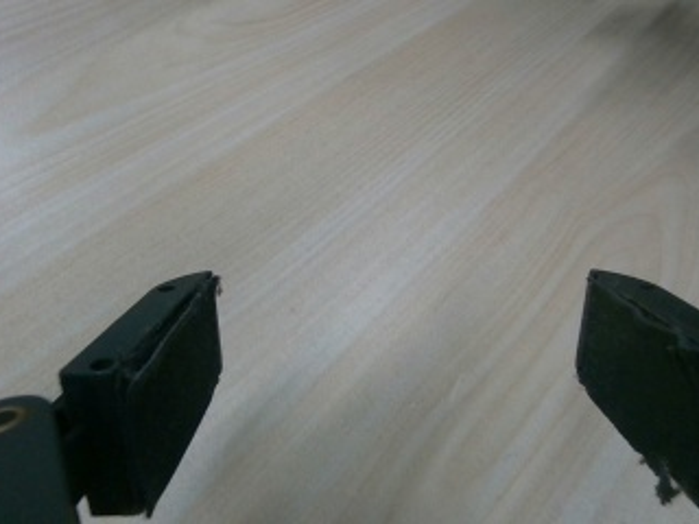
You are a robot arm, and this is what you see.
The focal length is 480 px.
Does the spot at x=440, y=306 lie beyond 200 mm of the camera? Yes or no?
no
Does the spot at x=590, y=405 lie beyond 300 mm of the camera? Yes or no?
no
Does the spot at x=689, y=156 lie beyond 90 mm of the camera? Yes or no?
yes
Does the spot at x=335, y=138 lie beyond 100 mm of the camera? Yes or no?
yes
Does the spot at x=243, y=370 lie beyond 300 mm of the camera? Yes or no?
no
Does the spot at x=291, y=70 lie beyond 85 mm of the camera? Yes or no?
yes
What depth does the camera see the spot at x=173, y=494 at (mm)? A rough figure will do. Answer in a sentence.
The estimated depth of the spot at x=173, y=494 from the camera is 110 mm.
